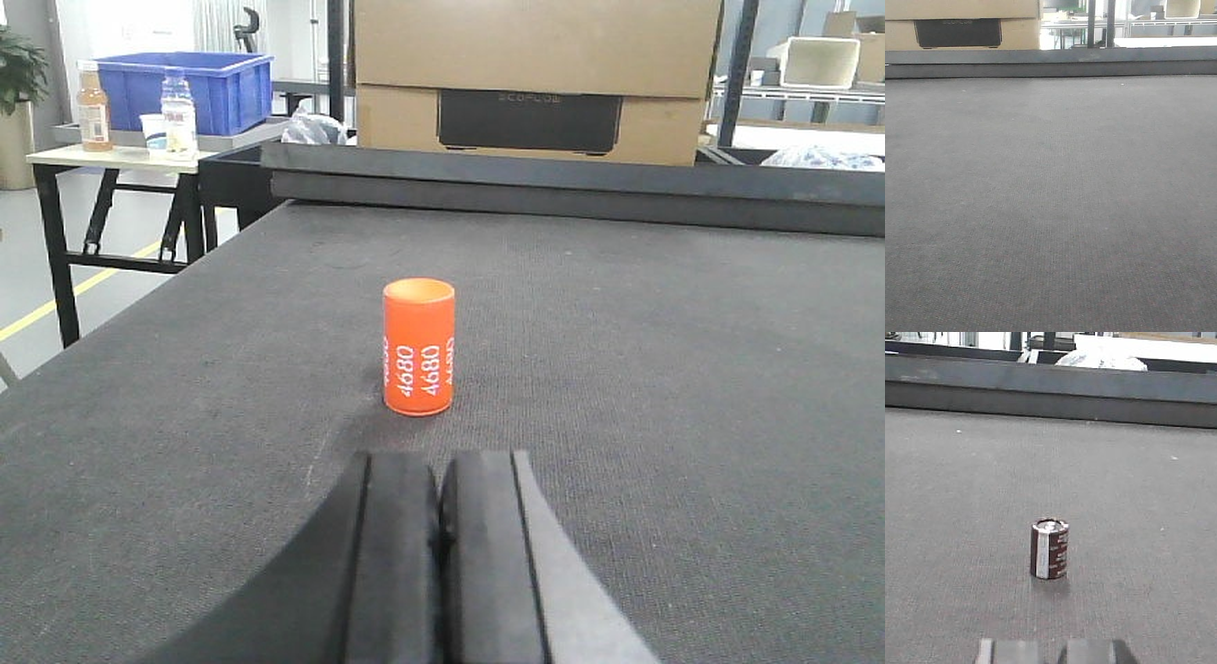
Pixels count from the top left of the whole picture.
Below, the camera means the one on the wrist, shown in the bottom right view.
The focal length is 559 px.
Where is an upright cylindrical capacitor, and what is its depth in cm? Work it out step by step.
Pixel: (1049, 550)
Endpoints: (1049, 518), (1049, 578)
Size in the image = 578 - 518 = 60 px
Physical size ≈ 4.7 cm
Distance from the camera = focal length * physical size / size in the image = 559 * 4.7 / 60 = 43.8 cm
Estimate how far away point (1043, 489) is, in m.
0.618
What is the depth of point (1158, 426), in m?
0.891
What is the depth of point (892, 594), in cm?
41.0
